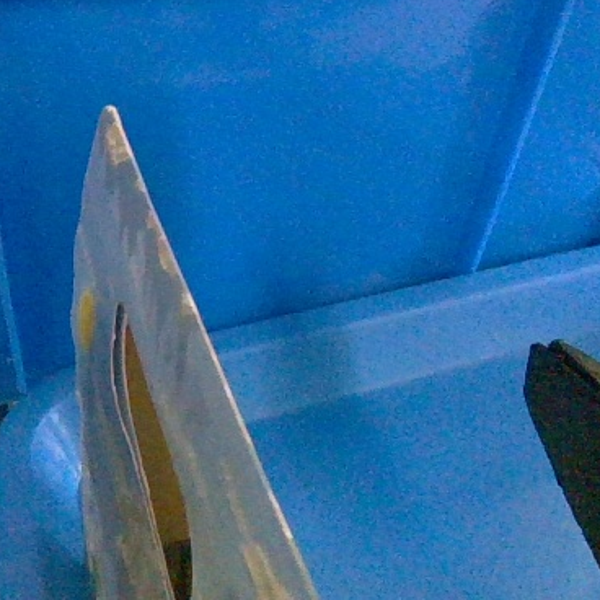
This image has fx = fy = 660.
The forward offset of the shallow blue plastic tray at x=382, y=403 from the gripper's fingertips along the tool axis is 11.1 centimetres.
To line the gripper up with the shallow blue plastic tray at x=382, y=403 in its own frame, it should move 6.1 centimetres to the right and 12.4 centimetres down.
